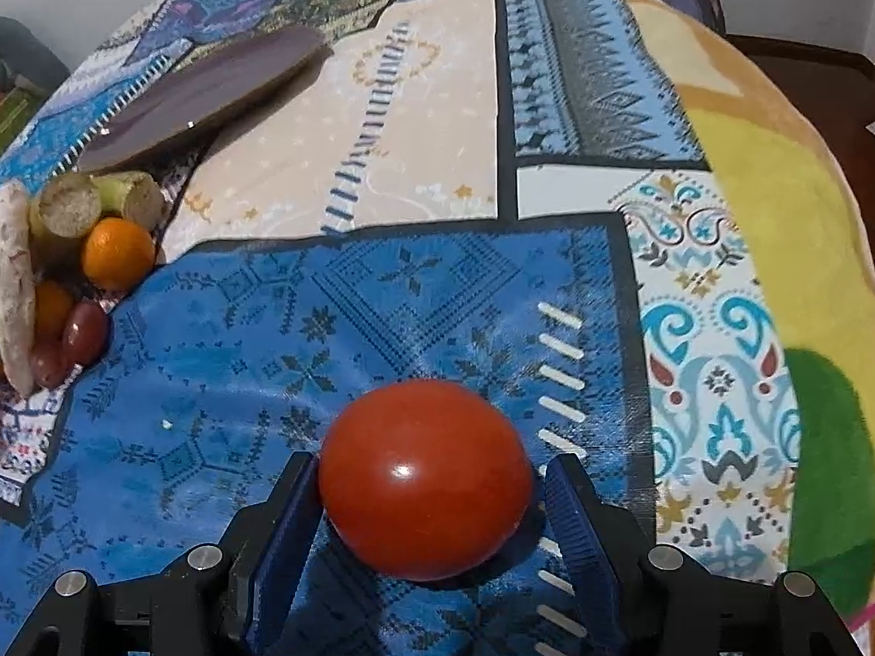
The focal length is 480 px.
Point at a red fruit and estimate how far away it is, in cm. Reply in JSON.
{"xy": [426, 473], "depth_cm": 9.1}
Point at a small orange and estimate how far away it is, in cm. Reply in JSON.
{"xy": [120, 253], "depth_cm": 17.8}
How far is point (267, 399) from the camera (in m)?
0.15
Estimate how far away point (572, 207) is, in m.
0.16
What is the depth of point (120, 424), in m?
0.15
